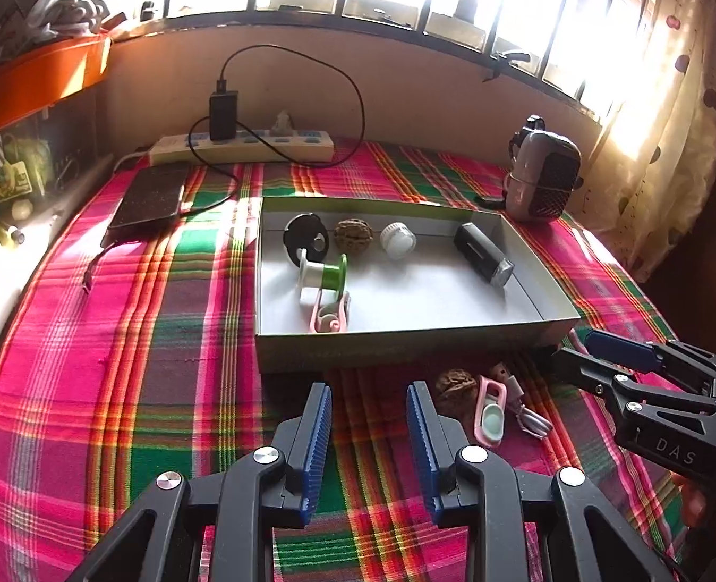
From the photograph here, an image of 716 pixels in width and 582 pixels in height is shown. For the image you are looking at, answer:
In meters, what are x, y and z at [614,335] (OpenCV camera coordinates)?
(0.174, 0.027, 0.170)

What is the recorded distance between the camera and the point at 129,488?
0.374 ft

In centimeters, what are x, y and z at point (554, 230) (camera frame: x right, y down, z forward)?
(29.6, -9.5, 42.8)

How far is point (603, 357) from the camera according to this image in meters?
0.175

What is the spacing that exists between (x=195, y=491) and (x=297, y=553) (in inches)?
3.40

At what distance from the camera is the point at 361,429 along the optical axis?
0.168 meters

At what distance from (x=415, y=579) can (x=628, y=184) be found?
89.2 cm

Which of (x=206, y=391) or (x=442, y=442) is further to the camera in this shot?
(x=206, y=391)

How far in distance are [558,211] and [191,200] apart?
47.9 centimetres

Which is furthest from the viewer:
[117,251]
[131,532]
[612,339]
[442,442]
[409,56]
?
[409,56]

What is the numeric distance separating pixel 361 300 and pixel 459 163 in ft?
1.418

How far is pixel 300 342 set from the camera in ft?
0.545

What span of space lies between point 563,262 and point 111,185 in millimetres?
593

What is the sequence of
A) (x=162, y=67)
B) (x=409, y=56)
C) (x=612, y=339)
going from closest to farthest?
(x=612, y=339), (x=162, y=67), (x=409, y=56)

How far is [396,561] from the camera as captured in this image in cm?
11.6

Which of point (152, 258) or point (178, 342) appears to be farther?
point (152, 258)

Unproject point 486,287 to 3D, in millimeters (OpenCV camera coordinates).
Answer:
(115, -4, 279)

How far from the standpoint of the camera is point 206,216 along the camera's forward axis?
0.290 m

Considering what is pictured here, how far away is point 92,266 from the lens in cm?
20.9

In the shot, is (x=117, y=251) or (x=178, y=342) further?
(x=117, y=251)

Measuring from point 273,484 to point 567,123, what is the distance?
0.834 m

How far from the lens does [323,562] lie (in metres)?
0.112

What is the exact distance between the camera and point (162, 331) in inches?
7.41
